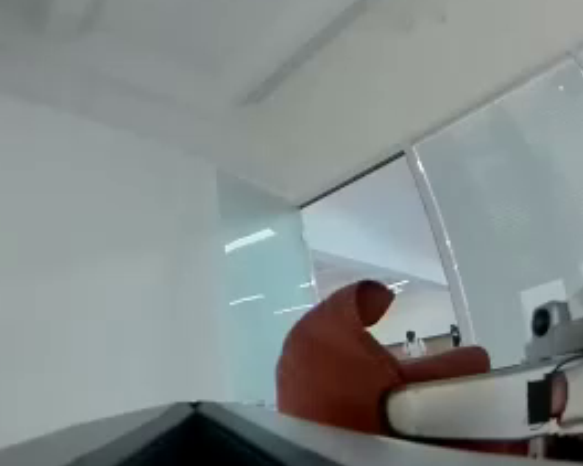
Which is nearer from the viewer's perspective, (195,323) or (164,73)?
(195,323)

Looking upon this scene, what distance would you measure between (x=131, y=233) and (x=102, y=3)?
1.558m

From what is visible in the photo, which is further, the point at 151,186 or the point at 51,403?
the point at 151,186

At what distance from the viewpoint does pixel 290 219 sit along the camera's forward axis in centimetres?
251.5

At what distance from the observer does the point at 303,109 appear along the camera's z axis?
262.2cm

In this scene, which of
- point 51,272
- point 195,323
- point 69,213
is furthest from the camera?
point 195,323

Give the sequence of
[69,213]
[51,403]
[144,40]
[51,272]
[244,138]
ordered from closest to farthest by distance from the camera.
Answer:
[51,403], [51,272], [69,213], [144,40], [244,138]

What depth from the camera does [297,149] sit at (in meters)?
2.653

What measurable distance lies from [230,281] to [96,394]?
37.74 inches

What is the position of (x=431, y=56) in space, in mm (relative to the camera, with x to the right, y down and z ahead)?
(950, -1115, 2089)

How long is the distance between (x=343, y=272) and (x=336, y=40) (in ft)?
5.724

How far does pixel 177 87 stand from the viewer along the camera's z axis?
7.526ft

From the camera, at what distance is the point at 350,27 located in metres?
2.393

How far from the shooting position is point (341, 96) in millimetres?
2450

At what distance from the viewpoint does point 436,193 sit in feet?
6.682

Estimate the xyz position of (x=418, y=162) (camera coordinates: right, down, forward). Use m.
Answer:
(0.787, -0.427, 2.103)

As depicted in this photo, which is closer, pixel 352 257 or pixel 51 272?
pixel 51 272

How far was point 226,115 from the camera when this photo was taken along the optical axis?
263.3 cm

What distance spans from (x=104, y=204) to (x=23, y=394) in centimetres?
93.0

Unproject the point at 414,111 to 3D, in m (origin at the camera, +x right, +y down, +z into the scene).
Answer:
(0.805, -0.763, 2.155)

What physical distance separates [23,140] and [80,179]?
339mm

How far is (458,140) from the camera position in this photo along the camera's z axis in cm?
197.7

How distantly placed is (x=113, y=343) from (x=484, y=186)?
81.15 inches
